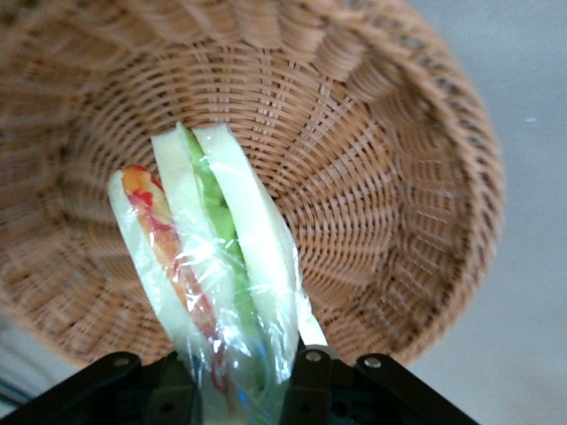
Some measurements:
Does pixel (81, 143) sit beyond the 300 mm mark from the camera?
no
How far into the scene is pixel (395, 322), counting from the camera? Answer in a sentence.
From the look of it, pixel (395, 322) is 236 mm from the camera.
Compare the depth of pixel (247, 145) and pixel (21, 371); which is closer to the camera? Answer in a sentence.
From the camera's viewpoint, the closer of pixel (247, 145) and pixel (21, 371) is pixel (247, 145).
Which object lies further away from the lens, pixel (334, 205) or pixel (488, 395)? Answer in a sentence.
Of pixel (334, 205) and pixel (488, 395), the more remote from the camera is pixel (488, 395).
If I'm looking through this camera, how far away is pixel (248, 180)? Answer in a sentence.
Measured from the camera, pixel (248, 180) is 125 mm away.
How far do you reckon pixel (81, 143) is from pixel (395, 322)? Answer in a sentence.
As the crow flies, pixel (81, 143) to pixel (395, 322) is 227 mm.
